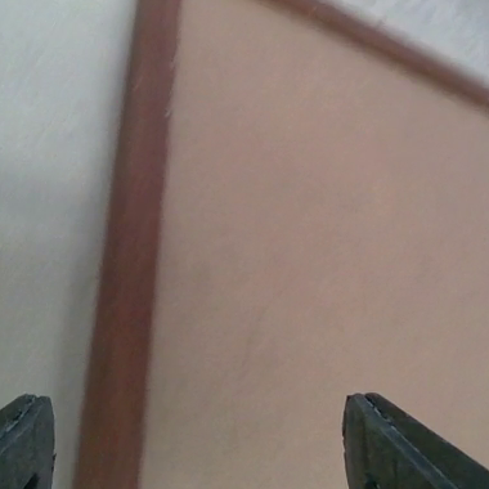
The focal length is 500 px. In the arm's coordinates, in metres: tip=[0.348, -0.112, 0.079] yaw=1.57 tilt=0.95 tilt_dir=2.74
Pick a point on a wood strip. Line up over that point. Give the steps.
Wood strip: at (106, 488)
Going straight down, the gripper lands at: (95, 436)
Error right in the image ≈ 0.005 m
Error up in the image ≈ -0.014 m
Image right, in the arm's axes = (cos(yaw), sin(yaw)) = (cos(1.57), sin(1.57)) = (0.001, 1.000)
Image up, in the arm's axes = (-sin(yaw), cos(yaw)) = (-1.000, 0.001)
Move = error right × image right + error up × image up = 0.005 × (0.001, 1.000) + (-0.014) × (-1.000, 0.001) = (0.014, 0.005) m
New position = tip + move = (0.348, -0.112) + (0.014, 0.005) = (0.362, -0.107) m
Distance to move = √(0.014² + 0.005²) = 0.015 m
Lined up before the move (within 0.02 m)? 0.015 < 0.02, so yes
